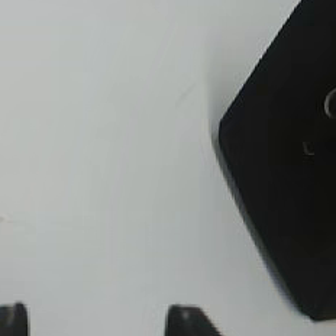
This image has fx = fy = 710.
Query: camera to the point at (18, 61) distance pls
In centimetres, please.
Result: About 55.2 centimetres.
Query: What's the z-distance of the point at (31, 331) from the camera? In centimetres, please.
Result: About 39.4 centimetres.
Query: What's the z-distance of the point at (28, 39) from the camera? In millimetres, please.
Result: About 574 millimetres.
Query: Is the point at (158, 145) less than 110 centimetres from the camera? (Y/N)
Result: Y.
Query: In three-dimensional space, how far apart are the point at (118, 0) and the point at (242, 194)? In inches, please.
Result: About 9.5 inches.
